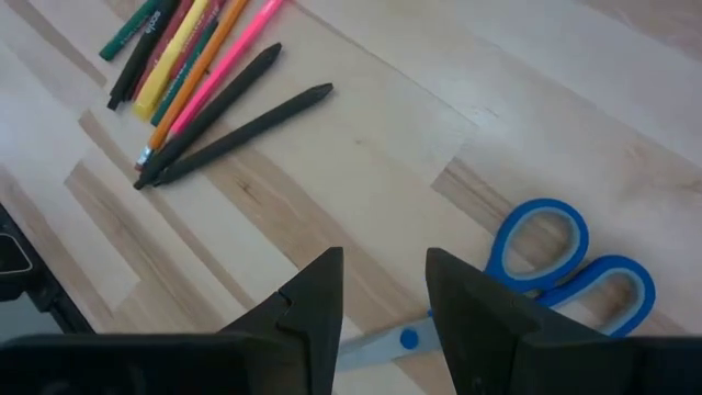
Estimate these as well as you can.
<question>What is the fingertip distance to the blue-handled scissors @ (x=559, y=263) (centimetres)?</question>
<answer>11.5</answer>
